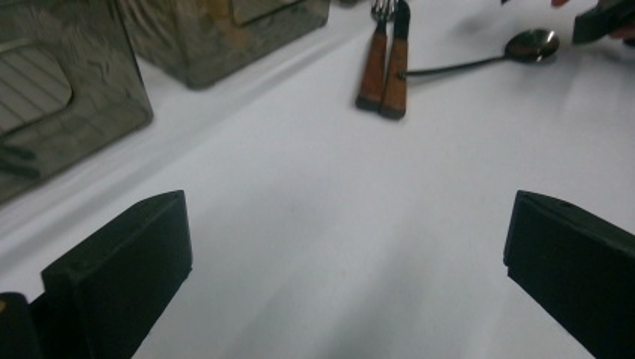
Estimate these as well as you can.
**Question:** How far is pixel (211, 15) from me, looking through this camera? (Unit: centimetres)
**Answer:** The camera is 18.5 cm from pixel (211, 15).

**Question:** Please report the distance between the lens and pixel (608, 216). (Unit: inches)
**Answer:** Somewhere near 7.2 in.

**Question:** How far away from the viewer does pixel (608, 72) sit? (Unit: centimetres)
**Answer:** It's about 29.5 cm away.

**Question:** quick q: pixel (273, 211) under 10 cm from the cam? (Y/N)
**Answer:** N

